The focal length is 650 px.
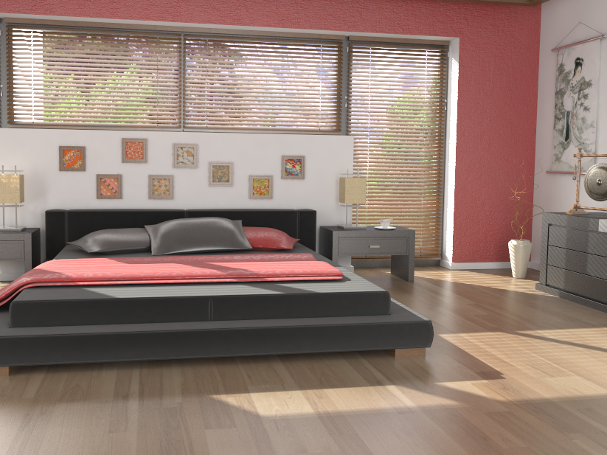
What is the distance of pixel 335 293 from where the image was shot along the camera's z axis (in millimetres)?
3327

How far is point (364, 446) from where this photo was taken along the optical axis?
7.41 feet

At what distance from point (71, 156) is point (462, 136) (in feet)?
11.2

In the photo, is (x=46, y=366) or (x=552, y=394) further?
(x=46, y=366)

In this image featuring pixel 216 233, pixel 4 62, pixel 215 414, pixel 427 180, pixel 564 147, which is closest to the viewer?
pixel 215 414

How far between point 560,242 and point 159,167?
3.15m

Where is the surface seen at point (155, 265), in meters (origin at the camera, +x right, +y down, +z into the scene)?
(-0.85, 0.22, 3.75)

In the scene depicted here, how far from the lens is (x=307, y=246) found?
5.45 meters

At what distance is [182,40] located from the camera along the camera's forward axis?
18.2 feet

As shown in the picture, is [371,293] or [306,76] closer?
[371,293]

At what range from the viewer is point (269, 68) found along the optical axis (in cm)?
568

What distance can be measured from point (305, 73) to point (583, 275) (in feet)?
9.20

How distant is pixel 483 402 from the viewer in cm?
271

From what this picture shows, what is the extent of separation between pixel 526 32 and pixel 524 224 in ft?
5.94

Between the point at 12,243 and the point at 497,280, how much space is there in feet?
12.6

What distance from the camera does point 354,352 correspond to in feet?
11.0

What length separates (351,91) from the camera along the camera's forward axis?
5882 mm

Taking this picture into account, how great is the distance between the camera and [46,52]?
17.4 feet

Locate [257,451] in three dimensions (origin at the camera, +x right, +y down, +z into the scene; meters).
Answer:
(-0.16, 0.75, 2.19)

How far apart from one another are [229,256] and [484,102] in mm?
3072

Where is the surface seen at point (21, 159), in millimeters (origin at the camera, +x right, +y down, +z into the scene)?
(-2216, -532, 5035)

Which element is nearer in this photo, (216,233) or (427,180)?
(216,233)

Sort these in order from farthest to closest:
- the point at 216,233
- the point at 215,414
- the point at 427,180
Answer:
the point at 427,180 → the point at 216,233 → the point at 215,414
